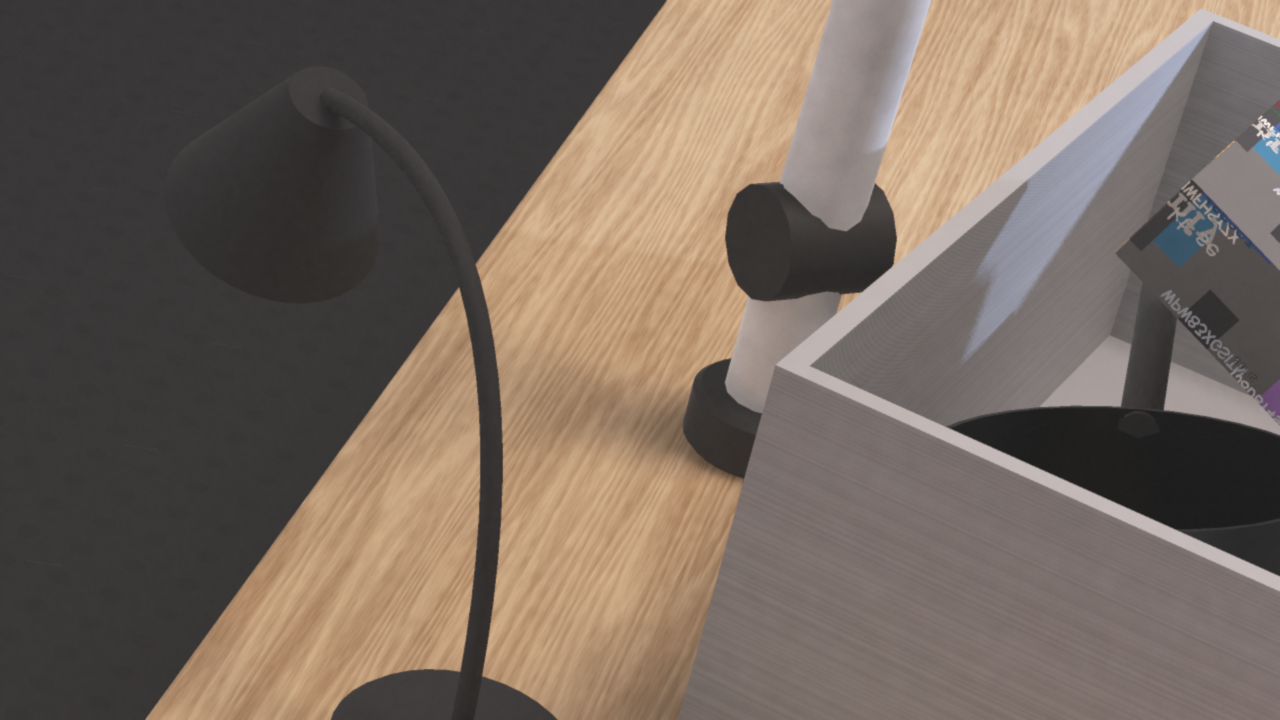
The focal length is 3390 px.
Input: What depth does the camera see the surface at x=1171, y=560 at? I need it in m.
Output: 1.46m.
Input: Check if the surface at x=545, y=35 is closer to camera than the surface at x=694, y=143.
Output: No.
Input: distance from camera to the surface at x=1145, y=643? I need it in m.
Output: 1.48m.
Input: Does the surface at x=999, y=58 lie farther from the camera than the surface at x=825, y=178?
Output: Yes.
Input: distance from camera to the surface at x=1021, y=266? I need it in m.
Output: 1.81m.
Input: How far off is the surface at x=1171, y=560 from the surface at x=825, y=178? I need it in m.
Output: 0.39m.
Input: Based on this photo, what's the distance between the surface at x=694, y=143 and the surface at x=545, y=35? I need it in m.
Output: 2.12m.
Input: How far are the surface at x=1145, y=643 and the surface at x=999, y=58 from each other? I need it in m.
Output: 1.03m.
